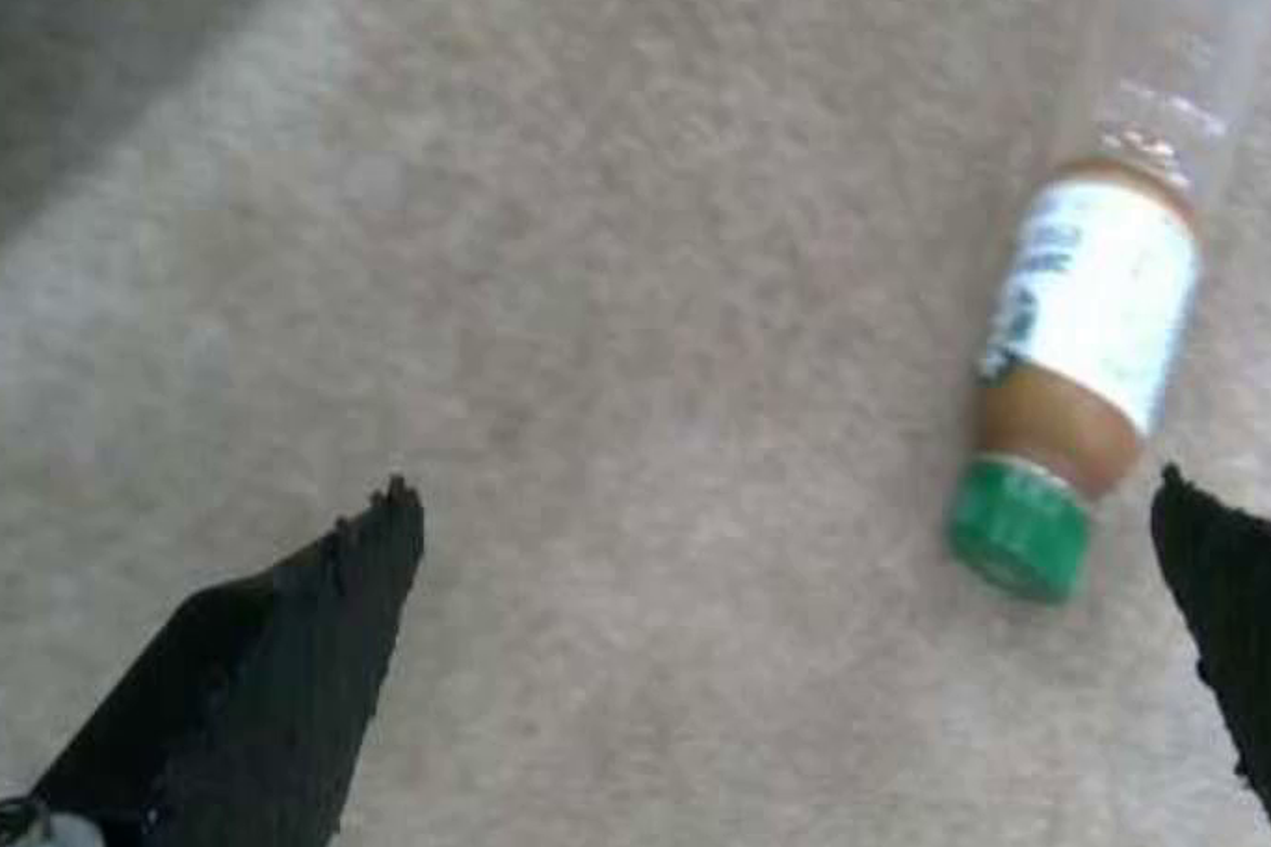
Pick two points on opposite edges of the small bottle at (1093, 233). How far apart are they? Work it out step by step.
True size ≈ 5.1 cm
Edges: (1026, 213), (1200, 266)
Size in the image = √((1200 − 1026)² + (266 − 213)²) = 182 px
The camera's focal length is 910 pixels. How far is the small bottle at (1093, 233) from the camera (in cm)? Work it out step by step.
Depth = focal length × true size ÷ size in the image = 910 × 5.1 ÷ 182 = 25.5 cm
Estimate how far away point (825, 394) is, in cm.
31.6
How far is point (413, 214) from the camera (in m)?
0.339
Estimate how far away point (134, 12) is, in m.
0.368
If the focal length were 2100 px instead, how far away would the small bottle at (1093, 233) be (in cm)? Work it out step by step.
Depth = focal length × true size ÷ size in the image = 2100 × 5.1 ÷ 182 = 58.8 cm
